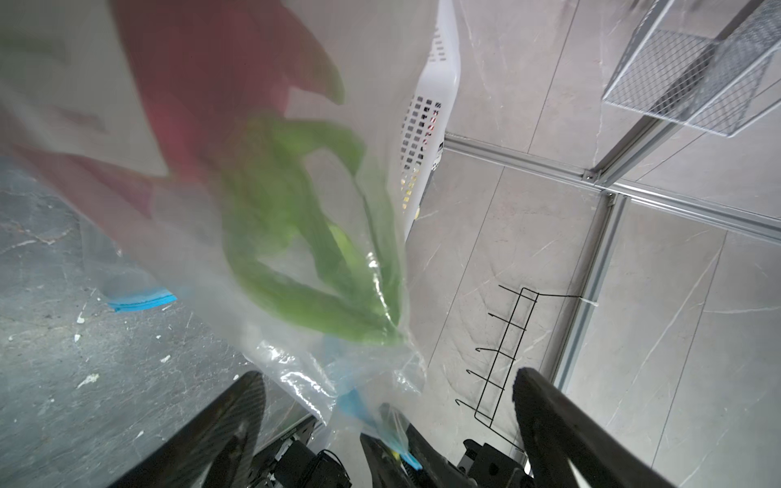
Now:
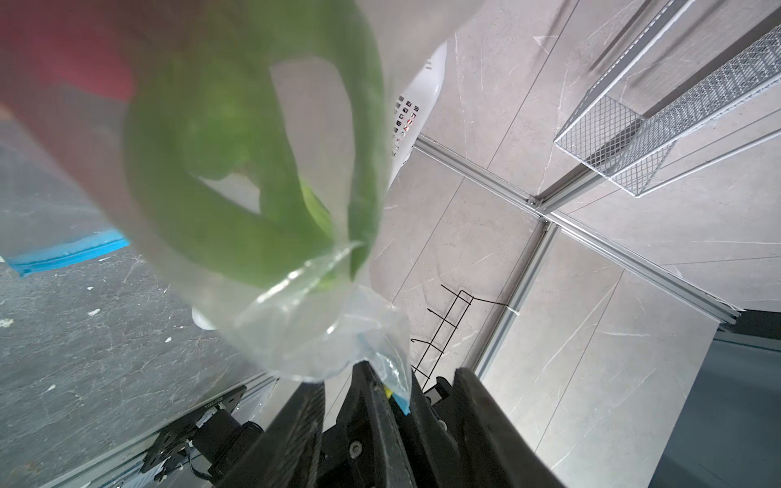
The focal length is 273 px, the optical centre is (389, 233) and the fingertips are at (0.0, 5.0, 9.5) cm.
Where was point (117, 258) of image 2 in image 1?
[177, 305]
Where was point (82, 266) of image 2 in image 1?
[148, 316]
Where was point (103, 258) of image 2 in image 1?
[165, 306]
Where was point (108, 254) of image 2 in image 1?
[170, 303]
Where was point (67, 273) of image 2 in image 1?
[137, 325]
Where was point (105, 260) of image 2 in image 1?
[167, 309]
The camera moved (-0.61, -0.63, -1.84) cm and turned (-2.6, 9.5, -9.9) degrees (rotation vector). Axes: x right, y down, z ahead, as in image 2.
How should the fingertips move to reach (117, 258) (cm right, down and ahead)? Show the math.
In image 1: (177, 305)
Lens distortion: small
With the camera's turn undone = (177, 305) rotated by (2.6, -9.5, 9.9) degrees = (85, 255)
Parallax in x = 85 - 117 = -32 px
Pixels from centre = 85 - 389 = -304 px
Depth = (focal length × move right - pixels from centre × move ahead) / parallax = (273 × (-0.61) - (-304) × (-1.84)) / (-32) = (-166.53 - 559.36) / (-32) = -725.89 / (-32) = 22.7 cm
Right of the camera = (x - centre x) × depth / focal length = (117 - 389) × 22.7 / 273 = -22.6 cm
Down from the camera = (y - centre y) × depth / focal length = (258 - 233) × 22.7 / 273 = 2.1 cm
From the fingertips = (right, down, depth) - fingertips = (-22.6, 2.1, 22.7) - (0.0, 5.0, 9.5) = (-22.6, -2.9, 13.2) cm
Is that point where the fingertips would close? no
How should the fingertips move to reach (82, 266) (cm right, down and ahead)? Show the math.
In image 1: (148, 316)
Lens distortion: small
With the camera's turn undone = (148, 316) rotated by (2.6, -9.5, 9.9) degrees = (43, 263)
Parallax in x = 43 - 82 = -39 px
Pixels from centre = 43 - 389 = -346 px
Depth = (focal length × move right - pixels from centre × move ahead) / parallax = (273 × (-0.61) - (-346) × (-1.84)) / (-39) = (-166.53 - 636.64) / (-39) = -803.17 / (-39) = 20.6 cm
Right of the camera = (x - centre x) × depth / focal length = (82 - 389) × 20.6 / 273 = -23.2 cm
Down from the camera = (y - centre y) × depth / focal length = (266 - 233) × 20.6 / 273 = 2.5 cm
From the fingertips = (right, down, depth) - fingertips = (-23.2, 2.5, 20.6) - (0.0, 5.0, 9.5) = (-23.2, -2.5, 11.1) cm
Is that point where the fingertips would close? no
